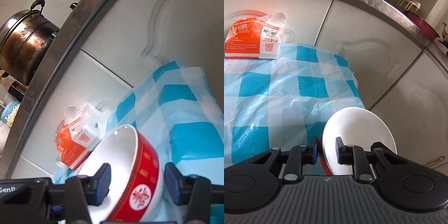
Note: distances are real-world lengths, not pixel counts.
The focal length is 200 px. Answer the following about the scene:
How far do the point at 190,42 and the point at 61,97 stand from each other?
0.996 ft

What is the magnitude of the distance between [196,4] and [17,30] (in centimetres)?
52.0

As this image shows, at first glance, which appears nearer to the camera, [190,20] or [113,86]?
[190,20]

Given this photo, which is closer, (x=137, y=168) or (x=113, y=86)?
(x=137, y=168)

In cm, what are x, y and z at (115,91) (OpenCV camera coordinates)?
(0.7, -4.4, 42.3)

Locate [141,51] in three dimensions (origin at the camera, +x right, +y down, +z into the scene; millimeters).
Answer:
(56, -119, 372)

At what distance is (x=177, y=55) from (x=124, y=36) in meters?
0.111

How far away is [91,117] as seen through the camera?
0.410 m

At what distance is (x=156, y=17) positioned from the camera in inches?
13.17

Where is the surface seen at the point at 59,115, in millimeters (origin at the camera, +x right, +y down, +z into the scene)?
(-130, 7, 471)

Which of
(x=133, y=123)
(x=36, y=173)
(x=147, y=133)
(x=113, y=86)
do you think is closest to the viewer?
(x=147, y=133)

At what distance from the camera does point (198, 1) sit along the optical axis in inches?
11.98

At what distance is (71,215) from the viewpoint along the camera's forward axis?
0.063m

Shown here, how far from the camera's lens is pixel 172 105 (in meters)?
0.227

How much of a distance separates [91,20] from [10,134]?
0.368 meters

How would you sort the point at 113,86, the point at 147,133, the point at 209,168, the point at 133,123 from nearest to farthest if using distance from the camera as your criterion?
the point at 209,168 → the point at 147,133 → the point at 133,123 → the point at 113,86

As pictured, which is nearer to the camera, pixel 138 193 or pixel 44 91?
pixel 138 193

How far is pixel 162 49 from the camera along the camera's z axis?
0.364m

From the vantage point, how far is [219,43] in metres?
0.337

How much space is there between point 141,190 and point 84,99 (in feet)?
1.144

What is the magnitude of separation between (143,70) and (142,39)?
62mm

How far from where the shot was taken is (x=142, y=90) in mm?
368

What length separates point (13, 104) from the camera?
2.300 ft
